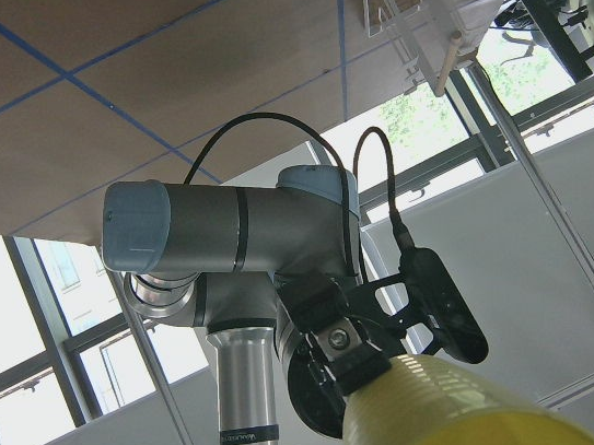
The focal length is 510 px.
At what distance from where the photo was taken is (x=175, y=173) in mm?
1206

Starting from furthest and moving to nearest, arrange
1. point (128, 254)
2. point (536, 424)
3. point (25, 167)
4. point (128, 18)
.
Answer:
1. point (25, 167)
2. point (128, 18)
3. point (128, 254)
4. point (536, 424)

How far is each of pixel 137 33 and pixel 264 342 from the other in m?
0.454

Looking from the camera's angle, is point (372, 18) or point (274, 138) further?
point (274, 138)

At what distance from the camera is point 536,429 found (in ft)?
0.523

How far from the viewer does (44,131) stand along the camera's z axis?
30.35 inches

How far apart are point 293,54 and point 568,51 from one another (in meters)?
0.671

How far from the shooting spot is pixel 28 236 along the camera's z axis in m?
1.156

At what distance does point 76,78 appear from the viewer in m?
0.684

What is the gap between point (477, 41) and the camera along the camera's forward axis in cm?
129.4

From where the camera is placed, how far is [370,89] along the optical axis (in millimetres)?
1267

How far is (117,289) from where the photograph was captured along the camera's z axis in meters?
1.441

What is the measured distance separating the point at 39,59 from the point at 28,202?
449 millimetres

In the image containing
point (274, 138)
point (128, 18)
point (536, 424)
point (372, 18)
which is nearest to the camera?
point (536, 424)

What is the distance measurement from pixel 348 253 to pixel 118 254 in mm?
201

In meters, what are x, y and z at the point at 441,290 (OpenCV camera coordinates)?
(0.103, 0.048, 0.360)

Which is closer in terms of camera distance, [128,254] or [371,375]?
[371,375]

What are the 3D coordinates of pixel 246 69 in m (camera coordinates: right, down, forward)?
(-0.087, -0.265, 0.878)

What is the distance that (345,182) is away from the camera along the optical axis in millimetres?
497

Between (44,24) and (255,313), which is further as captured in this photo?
(255,313)

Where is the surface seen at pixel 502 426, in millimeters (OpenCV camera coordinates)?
(68, 68, 169)

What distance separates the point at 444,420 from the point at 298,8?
0.730 m

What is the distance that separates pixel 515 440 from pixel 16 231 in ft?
3.757
